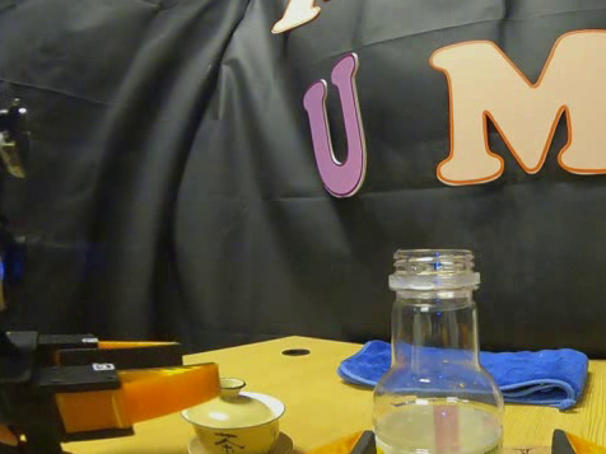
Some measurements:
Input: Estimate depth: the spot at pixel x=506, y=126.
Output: approx. 0.647 metres
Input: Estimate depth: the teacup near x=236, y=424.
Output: approx. 0.295 metres
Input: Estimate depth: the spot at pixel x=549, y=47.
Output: approx. 0.596 metres
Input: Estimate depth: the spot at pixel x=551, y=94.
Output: approx. 0.588 metres
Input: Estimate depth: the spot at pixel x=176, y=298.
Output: approx. 1.113 metres
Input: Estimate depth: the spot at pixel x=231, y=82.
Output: approx. 1.212 metres
